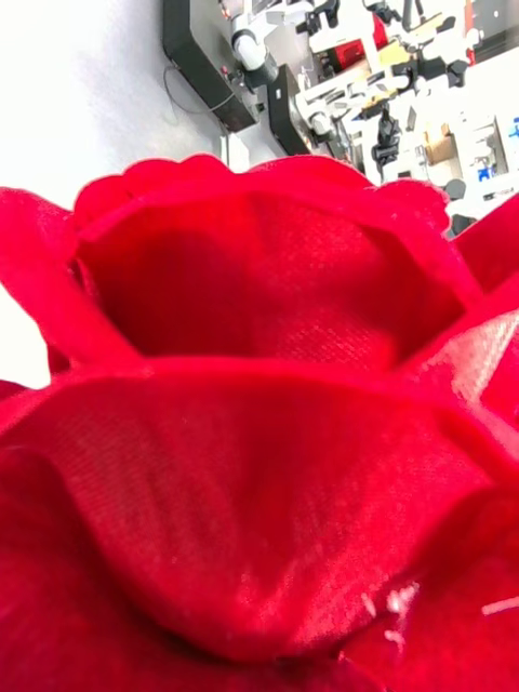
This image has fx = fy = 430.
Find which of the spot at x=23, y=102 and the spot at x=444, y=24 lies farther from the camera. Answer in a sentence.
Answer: I'd go with the spot at x=444, y=24.
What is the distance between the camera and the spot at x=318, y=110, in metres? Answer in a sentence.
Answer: Its depth is about 3.61 metres.
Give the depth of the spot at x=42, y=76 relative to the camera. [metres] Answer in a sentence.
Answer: It's 1.46 metres away.
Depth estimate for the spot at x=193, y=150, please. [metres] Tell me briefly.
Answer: Approximately 2.22 metres.
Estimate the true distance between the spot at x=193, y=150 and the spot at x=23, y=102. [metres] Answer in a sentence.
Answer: My estimate is 0.98 metres.
